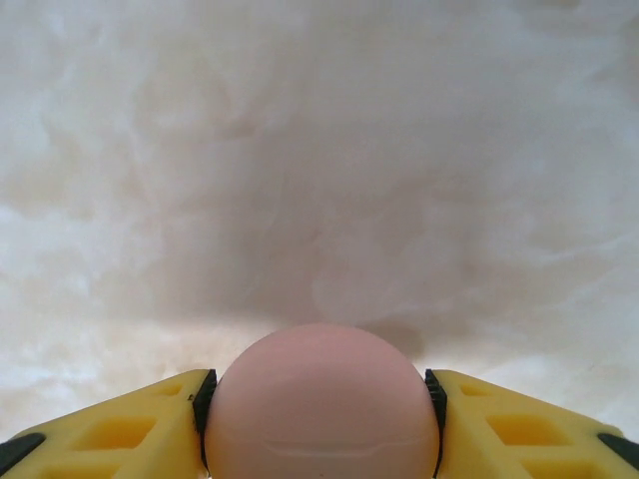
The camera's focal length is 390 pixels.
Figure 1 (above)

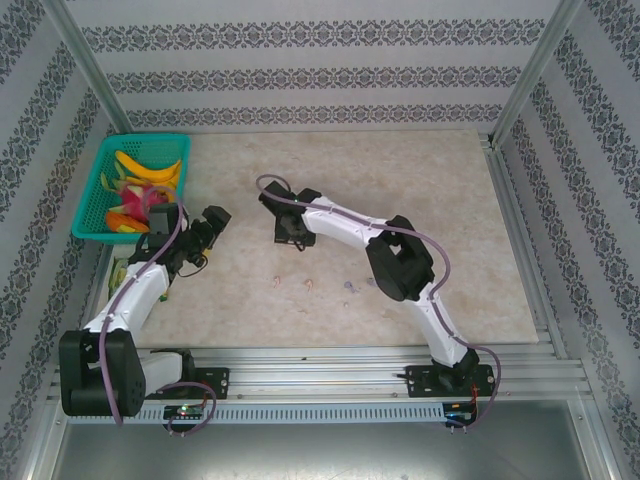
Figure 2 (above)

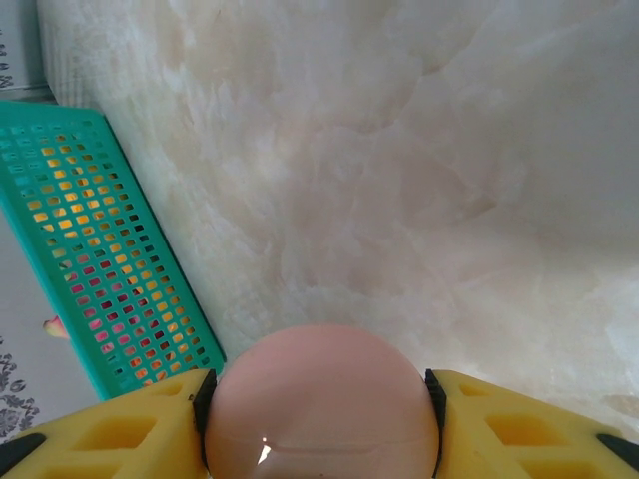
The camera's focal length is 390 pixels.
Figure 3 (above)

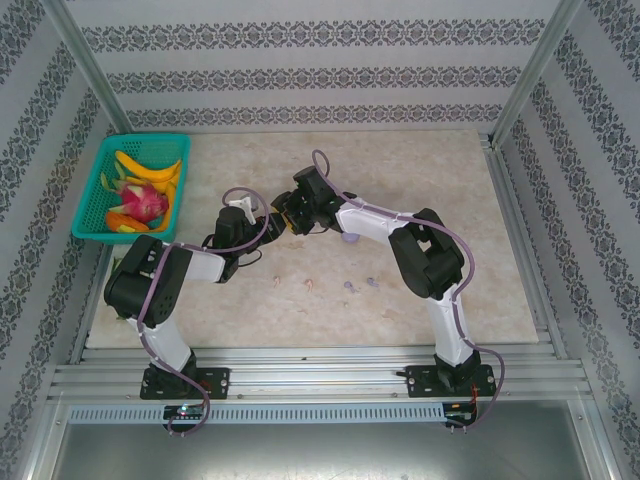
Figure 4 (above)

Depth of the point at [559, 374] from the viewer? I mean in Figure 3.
122 millimeters
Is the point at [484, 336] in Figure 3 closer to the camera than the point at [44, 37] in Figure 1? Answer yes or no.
no
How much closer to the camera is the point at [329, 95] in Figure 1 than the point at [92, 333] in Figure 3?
198 millimeters
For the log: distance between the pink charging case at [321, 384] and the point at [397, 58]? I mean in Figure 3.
101 millimeters
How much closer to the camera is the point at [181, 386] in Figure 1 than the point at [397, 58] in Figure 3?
41 millimeters
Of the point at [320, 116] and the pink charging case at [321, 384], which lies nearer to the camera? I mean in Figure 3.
the pink charging case at [321, 384]
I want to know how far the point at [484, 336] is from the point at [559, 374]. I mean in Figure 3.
25 millimeters
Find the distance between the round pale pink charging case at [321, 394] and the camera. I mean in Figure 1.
73 millimeters
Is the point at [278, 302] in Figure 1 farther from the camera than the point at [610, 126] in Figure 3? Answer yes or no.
yes
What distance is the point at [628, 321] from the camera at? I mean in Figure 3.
102 millimeters
